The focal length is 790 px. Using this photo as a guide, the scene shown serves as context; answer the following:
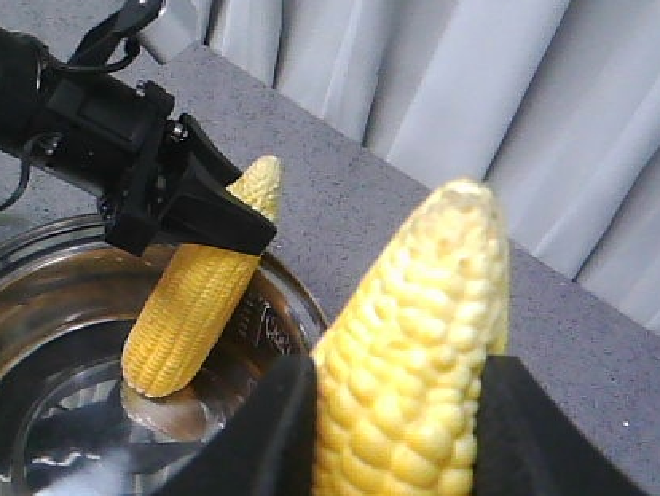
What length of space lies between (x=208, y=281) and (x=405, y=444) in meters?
0.388

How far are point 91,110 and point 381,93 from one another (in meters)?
0.410

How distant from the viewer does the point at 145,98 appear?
1.395 ft

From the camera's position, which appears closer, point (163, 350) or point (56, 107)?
point (56, 107)

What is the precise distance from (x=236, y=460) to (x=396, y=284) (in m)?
0.037

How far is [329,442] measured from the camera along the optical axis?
11.6cm

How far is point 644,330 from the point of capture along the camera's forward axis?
28.61 inches

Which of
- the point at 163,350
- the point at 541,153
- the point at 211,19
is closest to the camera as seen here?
the point at 163,350

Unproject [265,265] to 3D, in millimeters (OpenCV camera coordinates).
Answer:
(-42, 11, 523)

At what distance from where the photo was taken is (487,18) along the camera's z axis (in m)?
0.638

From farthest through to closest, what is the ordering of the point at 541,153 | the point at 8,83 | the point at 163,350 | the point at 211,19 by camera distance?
the point at 211,19 > the point at 541,153 > the point at 163,350 > the point at 8,83

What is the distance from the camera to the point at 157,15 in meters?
0.387

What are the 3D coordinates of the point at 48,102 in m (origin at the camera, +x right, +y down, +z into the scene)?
(-0.135, -0.070, 0.392)

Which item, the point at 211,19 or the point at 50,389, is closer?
the point at 50,389

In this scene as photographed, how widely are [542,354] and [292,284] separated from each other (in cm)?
27.7

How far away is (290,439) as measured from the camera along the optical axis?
9.4cm

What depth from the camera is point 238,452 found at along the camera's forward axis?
8.9cm

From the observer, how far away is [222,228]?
44.8cm

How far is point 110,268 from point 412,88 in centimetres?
34.8

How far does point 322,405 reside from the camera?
117 millimetres

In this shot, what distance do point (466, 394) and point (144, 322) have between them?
42.0 centimetres

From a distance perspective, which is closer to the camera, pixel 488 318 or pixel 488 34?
pixel 488 318

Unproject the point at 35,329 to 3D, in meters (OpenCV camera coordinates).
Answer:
(-0.184, 0.051, 0.520)
